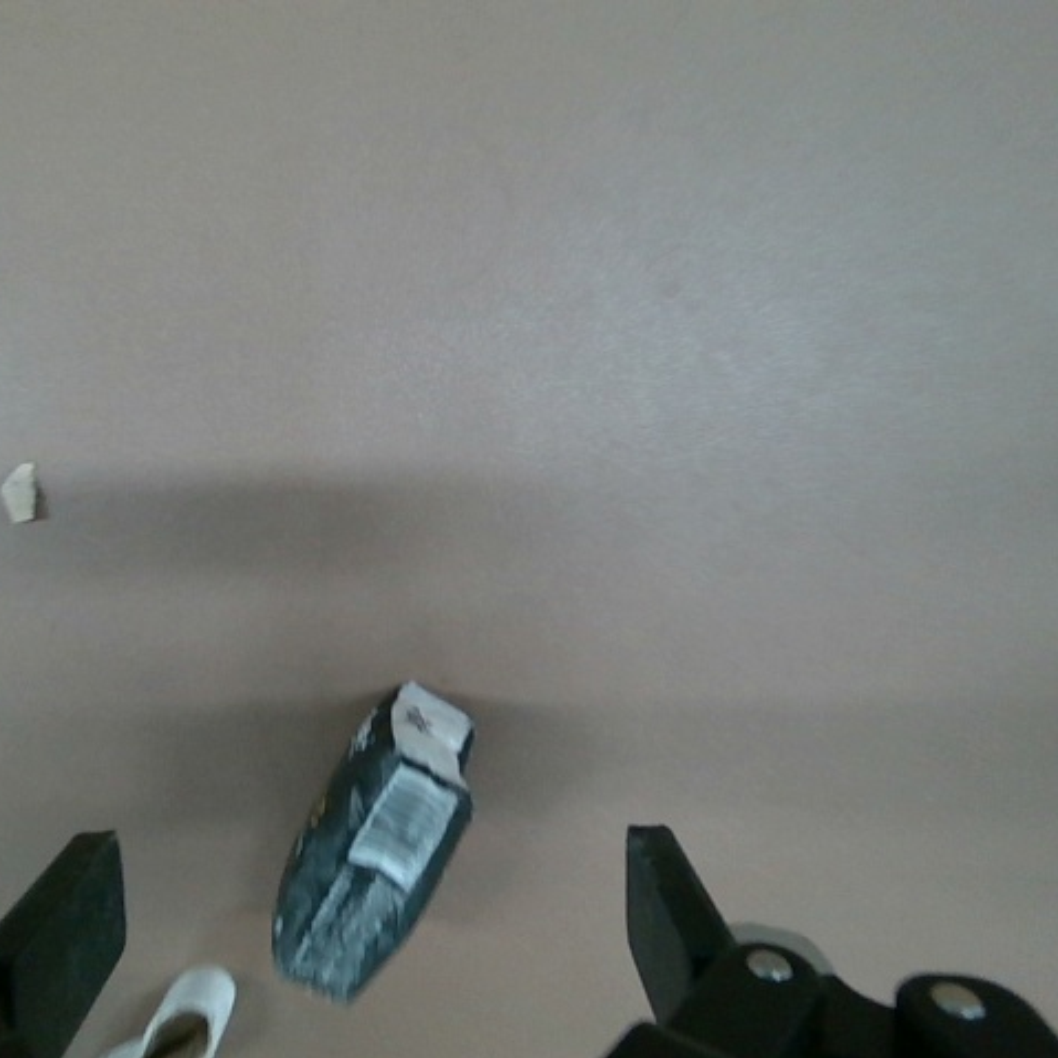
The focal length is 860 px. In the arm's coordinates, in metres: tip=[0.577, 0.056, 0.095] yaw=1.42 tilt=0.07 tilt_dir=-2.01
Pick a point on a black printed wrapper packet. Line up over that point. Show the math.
Black printed wrapper packet: at (389, 818)
Going straight down, the gripper lands at: (402, 745)
Error right in the image ≈ -0.002 m
Error up in the image ≈ -0.014 m
Image right, in the arm's axes = (cos(yaw), sin(yaw)) = (cos(1.42), sin(1.42)) = (0.150, 0.989)
Image up, in the arm's axes = (-sin(yaw), cos(yaw)) = (-0.989, 0.150)
Move = error right * image right + error up * image up = -0.002 * (0.150, 0.989) + (-0.014) * (-0.989, 0.150) = (0.014, -0.004) m
New position = tip + move = (0.577, 0.056) + (0.014, -0.004) = (0.591, 0.052) m
Length of the move = sqrt(0.014^2 + (-0.004)^2) = 0.015 m
Lined up to begin with (within 0.02 m)? 0.015 < 0.02, so yes
